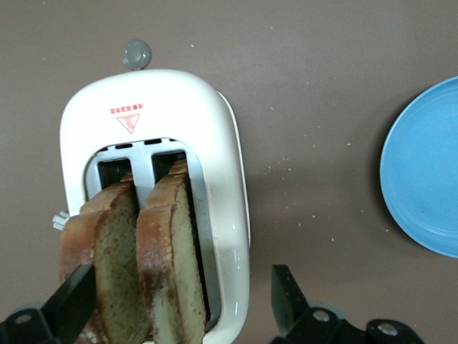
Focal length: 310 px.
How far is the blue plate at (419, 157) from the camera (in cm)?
34.2
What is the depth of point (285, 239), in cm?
38.0
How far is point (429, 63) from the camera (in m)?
0.34
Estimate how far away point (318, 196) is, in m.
0.37
